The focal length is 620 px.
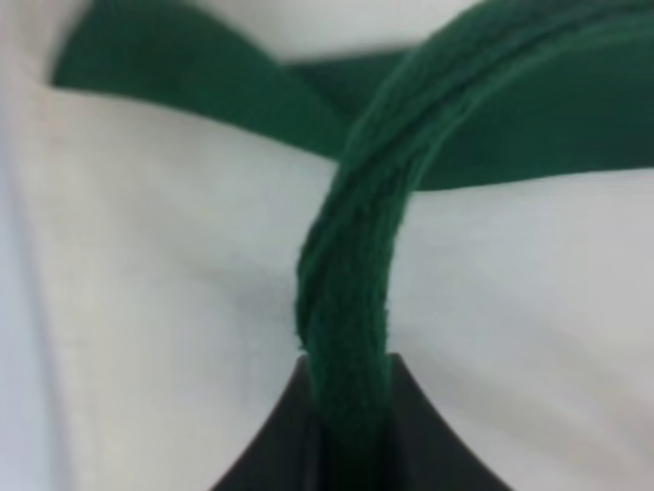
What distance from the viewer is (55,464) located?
22.4 centimetres

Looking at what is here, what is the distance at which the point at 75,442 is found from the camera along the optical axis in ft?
0.73

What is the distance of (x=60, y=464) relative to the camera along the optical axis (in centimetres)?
22.4
